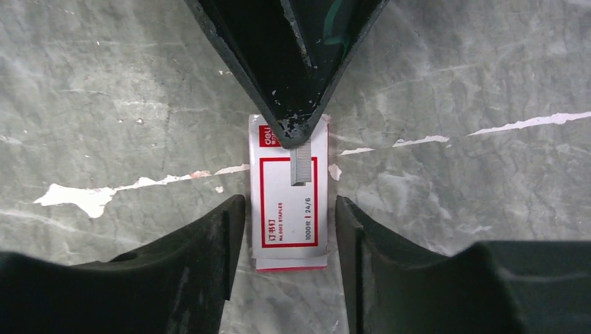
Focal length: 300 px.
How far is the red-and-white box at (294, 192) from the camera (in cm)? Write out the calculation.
True size ~ 3.7 cm
Opposite edges: (251, 192), (327, 193)
Size in the image = sqrt((327 - 251)**2 + (193 - 192)**2) = 76 px
Depth = focal length * true size / size in the image = 300 * 3.7 / 76 = 14.6 cm
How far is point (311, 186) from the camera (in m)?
0.145
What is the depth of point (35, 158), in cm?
14.9
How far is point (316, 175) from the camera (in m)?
0.145
